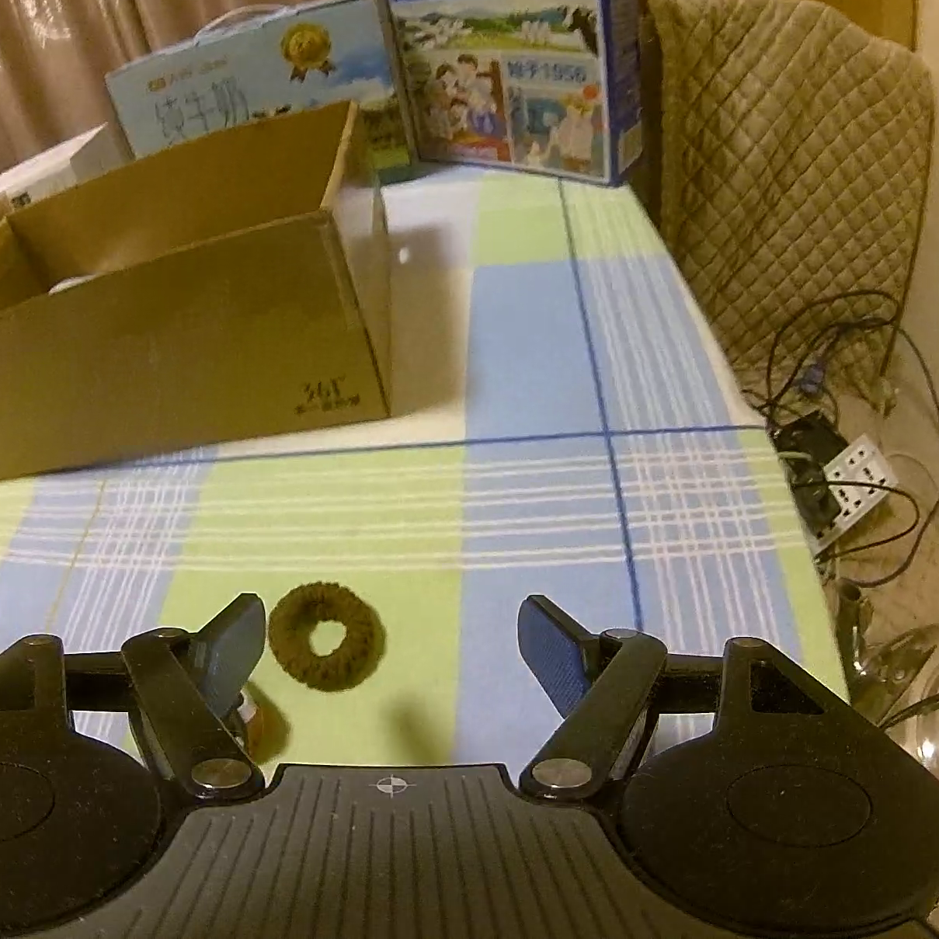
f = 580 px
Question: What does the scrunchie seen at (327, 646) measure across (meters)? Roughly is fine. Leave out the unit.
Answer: 0.05

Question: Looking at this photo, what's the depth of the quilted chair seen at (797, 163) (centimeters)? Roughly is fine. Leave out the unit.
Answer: 47

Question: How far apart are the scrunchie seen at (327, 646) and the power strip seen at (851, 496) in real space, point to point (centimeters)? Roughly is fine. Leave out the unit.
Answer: 57

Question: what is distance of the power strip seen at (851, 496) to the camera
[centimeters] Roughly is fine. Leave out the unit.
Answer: 48

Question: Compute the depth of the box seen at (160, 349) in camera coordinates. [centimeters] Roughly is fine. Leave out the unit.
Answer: 28

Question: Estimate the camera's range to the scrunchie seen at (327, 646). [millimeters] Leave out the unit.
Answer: 241

